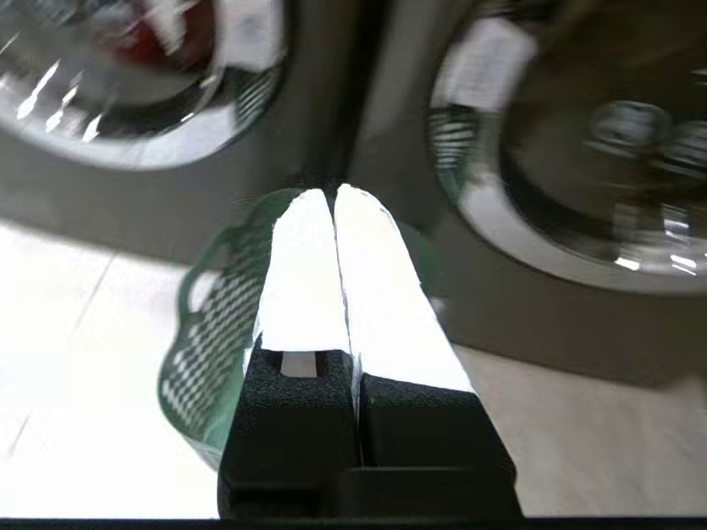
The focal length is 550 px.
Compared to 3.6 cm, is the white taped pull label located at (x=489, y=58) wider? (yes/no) Yes.
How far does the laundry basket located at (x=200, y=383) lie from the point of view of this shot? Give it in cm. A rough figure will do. 70 cm.
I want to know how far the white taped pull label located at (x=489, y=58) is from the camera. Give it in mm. 517 mm.
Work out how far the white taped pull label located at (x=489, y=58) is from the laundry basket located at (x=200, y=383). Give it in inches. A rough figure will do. 20 in.
